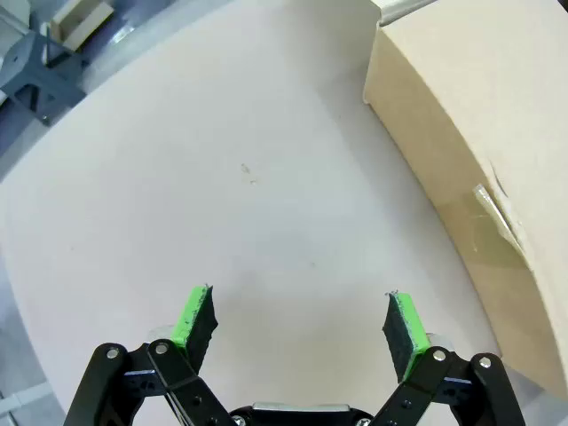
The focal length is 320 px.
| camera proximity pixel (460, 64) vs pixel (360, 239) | pixel (460, 64) |
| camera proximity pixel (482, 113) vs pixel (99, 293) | pixel (482, 113) |
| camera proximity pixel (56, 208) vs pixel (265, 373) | pixel (265, 373) |
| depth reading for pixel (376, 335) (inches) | 9 |
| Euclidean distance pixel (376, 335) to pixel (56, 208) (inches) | 13 |
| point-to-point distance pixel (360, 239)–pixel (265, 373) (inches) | 5 |
